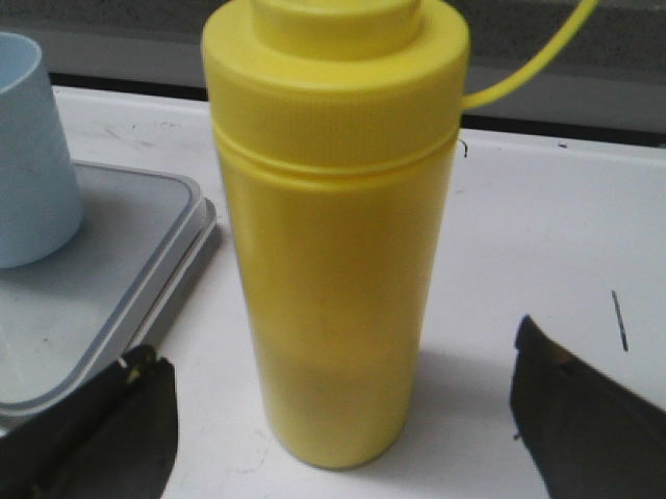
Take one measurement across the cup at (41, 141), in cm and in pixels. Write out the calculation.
Physical size ~ 9.1 cm
Endpoints: (41, 53), (41, 258)
Apparent size = 258 - 53 = 205 px
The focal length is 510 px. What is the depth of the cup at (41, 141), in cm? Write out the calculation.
Distance from the camera = focal length * physical size / apparent size = 510 * 9.1 / 205 = 22.6 cm
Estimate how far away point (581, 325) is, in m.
0.255
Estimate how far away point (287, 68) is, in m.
0.108
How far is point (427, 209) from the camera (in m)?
0.136
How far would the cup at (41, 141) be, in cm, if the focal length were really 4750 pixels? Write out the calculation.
Distance from the camera = focal length * physical size / apparent size = 4750 * 9.1 / 205 = 210.9 cm
